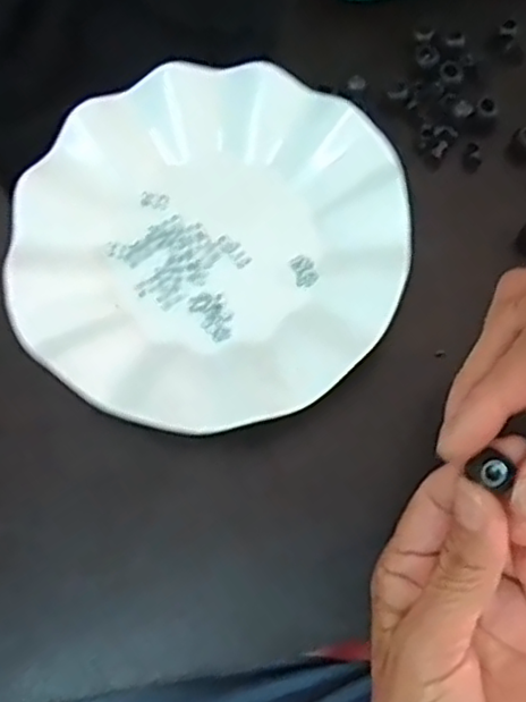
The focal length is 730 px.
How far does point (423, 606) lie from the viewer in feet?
0.771

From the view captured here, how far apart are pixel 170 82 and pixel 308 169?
85 millimetres

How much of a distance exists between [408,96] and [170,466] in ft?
0.738

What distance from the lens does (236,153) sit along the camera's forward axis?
0.378 meters

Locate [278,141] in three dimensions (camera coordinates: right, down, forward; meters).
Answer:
(0.008, -0.107, 0.374)

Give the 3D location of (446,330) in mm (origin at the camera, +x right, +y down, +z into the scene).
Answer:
(89, -10, 353)

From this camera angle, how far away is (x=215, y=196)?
37.6 cm

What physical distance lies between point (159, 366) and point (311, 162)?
12.8cm

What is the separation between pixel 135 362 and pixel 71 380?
3.0cm

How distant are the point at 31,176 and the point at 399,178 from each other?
0.591 ft

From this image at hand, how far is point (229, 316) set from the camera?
1.170 ft

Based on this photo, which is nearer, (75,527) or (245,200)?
(75,527)

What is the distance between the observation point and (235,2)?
1.285ft

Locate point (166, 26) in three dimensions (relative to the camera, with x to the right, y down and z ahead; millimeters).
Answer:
(-50, -168, 383)

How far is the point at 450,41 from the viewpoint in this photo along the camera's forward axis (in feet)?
1.276

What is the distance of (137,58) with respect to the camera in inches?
14.94

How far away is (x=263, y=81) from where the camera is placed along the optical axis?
1.229ft

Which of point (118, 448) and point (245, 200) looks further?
point (245, 200)

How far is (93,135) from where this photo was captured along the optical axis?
0.376 m

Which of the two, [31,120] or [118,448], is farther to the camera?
[31,120]

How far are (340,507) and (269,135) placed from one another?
7.46 inches
